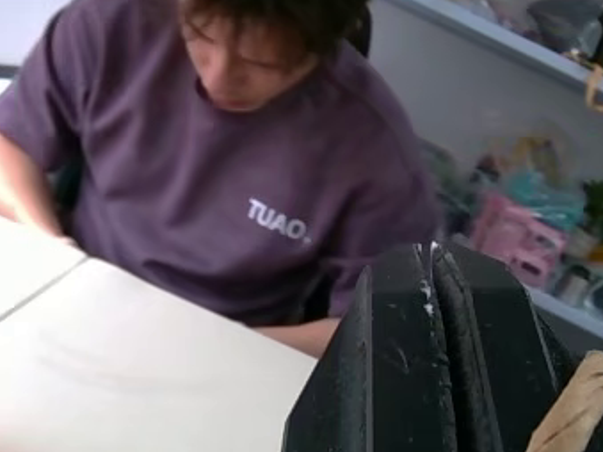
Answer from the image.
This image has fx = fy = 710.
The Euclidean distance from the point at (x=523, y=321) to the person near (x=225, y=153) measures 31.5 inches.
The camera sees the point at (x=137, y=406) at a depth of 19.6 inches.
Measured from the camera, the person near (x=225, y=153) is 33.7 inches away.
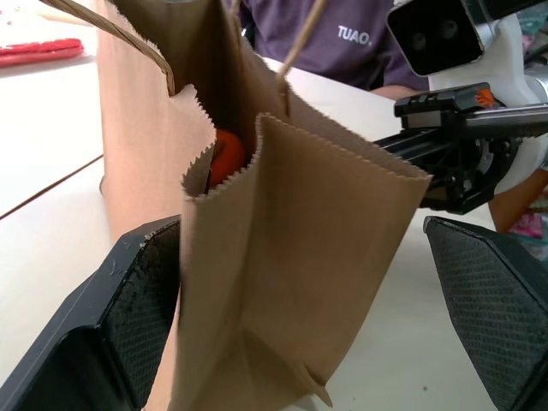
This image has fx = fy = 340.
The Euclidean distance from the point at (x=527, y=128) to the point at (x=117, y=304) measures 6.1 inches.
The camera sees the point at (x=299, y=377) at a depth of 6.2 inches.
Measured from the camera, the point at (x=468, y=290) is 3.1 inches away.
